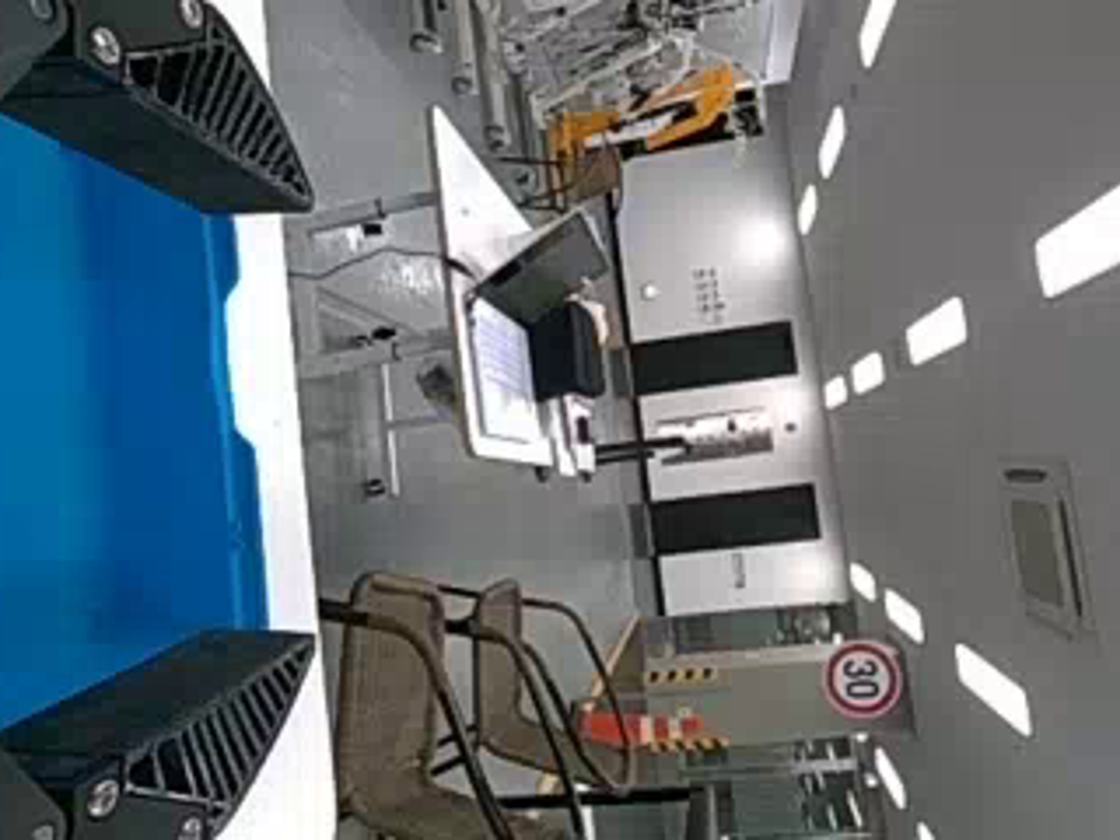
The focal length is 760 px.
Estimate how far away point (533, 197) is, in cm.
522.6
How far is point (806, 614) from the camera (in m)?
9.184
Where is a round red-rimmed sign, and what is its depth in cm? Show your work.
Position in the image: (862, 673)
Edges: (824, 680), (901, 680)
Size in the image = 901 - 824 = 77 px
Actual size ≈ 47.6 cm
Depth = focal length × actual size / size in the image = 760 × 47.6 / 77 = 469.8 cm
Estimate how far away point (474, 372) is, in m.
1.242
